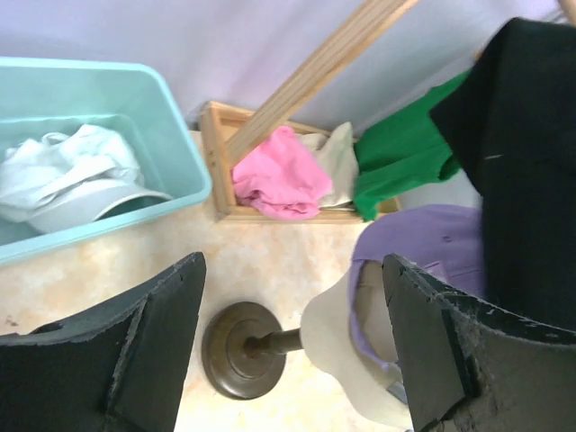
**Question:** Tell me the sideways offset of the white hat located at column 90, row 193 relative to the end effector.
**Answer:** 26.4 centimetres left or so.

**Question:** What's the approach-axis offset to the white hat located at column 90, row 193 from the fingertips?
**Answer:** Around 22.9 centimetres forward.

